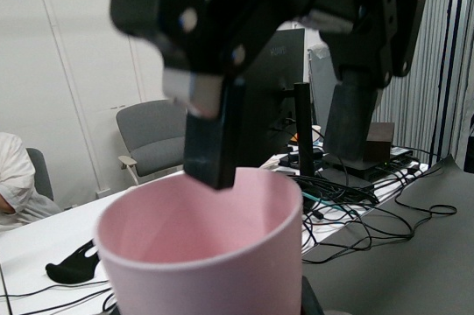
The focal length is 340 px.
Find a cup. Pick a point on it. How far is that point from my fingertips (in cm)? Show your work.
Where the fingertips would meet: pixel (224, 306), depth ≈ 16.4 cm
Cup: pixel (214, 307), depth ≈ 9.1 cm
Forward = object depth - fingertip depth = 9.1 - 16.4 = -7.3 cm
Right of the fingertips ≈ 0.2 cm
Down from the fingertips ≈ -2.7 cm
Straight-line distance = sqrt(forward^2 + right^2 + down^2) = sqrt((-7.3)^2 + 0.2^2 + (-2.7)^2) = 7.8 cm
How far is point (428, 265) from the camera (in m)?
0.67
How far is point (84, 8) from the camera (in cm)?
189.7
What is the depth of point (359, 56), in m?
0.18
